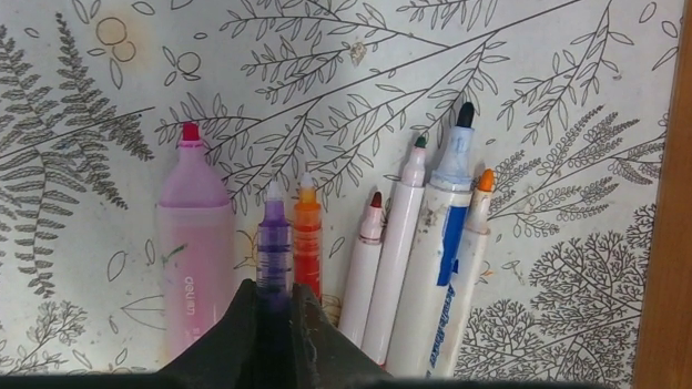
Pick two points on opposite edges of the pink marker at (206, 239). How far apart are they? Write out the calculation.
Physical span ≈ 2.4 cm
Opposite edges: (159, 243), (232, 238)
Span in pixels = √((232 - 159)² + (243 - 238)²) = 73 px
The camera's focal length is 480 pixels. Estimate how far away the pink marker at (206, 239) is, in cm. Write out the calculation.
Distance = focal length × physical span / span in pixels = 480 × 2.4 / 73 = 15.8 cm
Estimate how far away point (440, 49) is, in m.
0.148
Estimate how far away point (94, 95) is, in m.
0.148
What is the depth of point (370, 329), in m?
0.170
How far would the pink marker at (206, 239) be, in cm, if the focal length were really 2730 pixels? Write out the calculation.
Distance = focal length × physical span / span in pixels = 2730 × 2.4 / 73 = 89.8 cm
